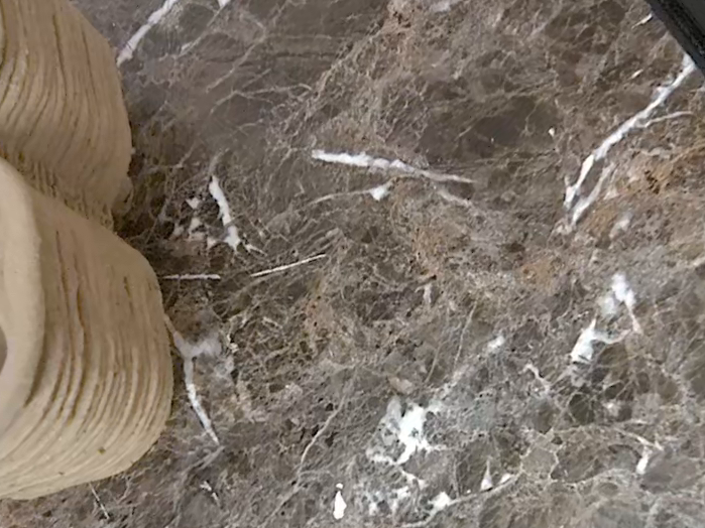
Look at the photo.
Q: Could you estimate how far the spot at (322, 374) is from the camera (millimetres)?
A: 331 mm.
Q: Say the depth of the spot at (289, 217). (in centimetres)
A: 35.6 cm.
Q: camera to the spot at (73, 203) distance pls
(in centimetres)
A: 30.7 cm.
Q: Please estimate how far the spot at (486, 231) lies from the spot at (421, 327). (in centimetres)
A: 5.5 cm.
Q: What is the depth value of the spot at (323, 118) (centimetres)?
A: 36.6 cm.
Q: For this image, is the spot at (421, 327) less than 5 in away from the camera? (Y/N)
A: N.
